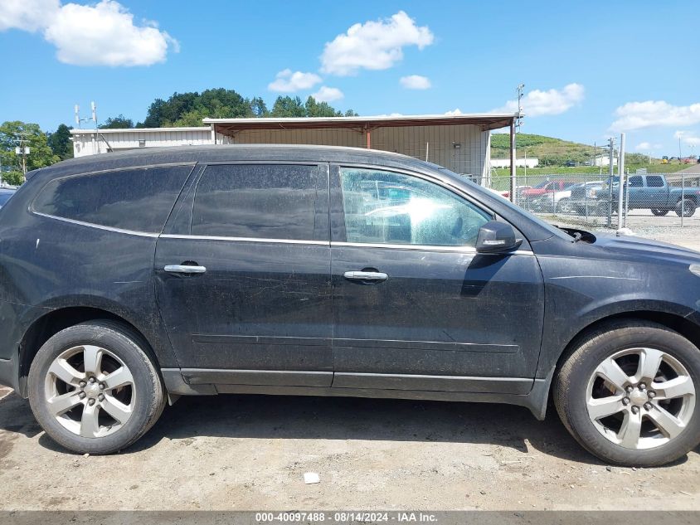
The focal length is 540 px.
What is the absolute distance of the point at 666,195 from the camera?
2240 cm

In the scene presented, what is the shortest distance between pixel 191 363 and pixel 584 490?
2.36 meters

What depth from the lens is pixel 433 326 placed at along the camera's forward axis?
10.2 ft

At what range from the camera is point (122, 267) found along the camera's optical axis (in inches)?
128

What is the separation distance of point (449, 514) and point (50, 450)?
100 inches

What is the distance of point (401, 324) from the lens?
3113 mm

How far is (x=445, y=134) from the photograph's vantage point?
24668mm

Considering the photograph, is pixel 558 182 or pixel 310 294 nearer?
pixel 310 294

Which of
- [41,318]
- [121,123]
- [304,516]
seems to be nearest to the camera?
[304,516]

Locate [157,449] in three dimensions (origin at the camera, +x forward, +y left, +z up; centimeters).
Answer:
(345, 123, -120)

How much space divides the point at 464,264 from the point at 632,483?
5.01ft

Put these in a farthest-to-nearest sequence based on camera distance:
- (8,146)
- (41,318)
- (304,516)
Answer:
1. (8,146)
2. (41,318)
3. (304,516)

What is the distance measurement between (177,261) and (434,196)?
1.58 meters

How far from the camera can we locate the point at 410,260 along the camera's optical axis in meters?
3.11

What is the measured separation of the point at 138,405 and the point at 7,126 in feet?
165

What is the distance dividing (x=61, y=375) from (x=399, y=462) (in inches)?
83.8

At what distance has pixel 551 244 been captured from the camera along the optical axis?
317 centimetres

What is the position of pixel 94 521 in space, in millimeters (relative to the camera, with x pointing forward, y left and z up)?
(2712, 1283, -1298)

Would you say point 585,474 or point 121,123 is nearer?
point 585,474

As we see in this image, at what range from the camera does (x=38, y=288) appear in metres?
3.32

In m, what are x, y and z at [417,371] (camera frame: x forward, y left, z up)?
(3.16, -0.40, -0.64)

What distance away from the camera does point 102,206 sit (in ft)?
11.3

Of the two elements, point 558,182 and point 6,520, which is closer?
point 6,520
